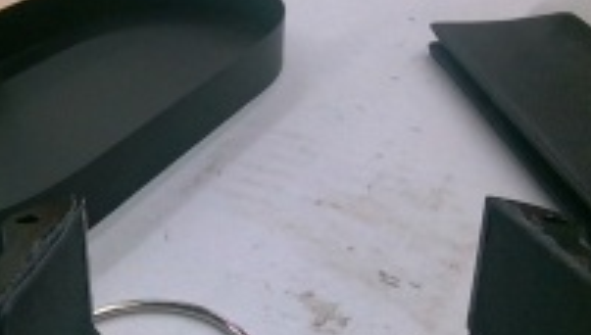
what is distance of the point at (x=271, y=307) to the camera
22.6 cm
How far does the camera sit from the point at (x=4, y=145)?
30.5 cm
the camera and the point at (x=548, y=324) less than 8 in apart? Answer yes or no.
Yes
